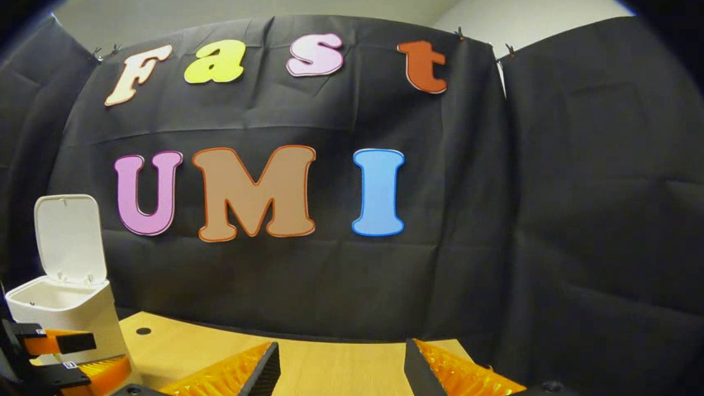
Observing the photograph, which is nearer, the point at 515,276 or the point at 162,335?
the point at 162,335

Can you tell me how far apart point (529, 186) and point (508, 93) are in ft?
1.286

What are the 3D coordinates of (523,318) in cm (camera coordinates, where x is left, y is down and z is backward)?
(-55.9, 39.4, -65.7)

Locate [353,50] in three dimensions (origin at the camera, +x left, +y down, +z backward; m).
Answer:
(-0.016, -0.571, -0.793)

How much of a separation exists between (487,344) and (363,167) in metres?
0.782

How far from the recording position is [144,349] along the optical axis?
0.458 metres

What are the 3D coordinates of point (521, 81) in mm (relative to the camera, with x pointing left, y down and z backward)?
(-593, -499, -740)

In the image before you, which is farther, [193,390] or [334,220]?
[334,220]

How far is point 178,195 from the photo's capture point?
717 mm

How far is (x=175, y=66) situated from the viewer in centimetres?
74.4

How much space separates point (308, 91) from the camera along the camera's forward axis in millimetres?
781

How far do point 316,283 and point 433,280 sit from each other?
339mm

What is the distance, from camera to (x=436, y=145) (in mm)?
775

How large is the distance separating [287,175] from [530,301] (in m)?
0.844

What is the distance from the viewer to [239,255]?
2.363 feet

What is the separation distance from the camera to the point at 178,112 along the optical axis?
29.04 inches

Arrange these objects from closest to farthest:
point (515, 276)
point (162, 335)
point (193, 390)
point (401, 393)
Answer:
point (193, 390) < point (401, 393) < point (162, 335) < point (515, 276)

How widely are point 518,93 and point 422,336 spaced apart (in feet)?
3.218

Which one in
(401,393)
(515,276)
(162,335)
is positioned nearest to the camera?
(401,393)

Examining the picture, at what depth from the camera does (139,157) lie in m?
0.689

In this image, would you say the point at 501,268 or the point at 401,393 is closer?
the point at 401,393

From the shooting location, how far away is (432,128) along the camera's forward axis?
783mm

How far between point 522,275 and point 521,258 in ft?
0.203
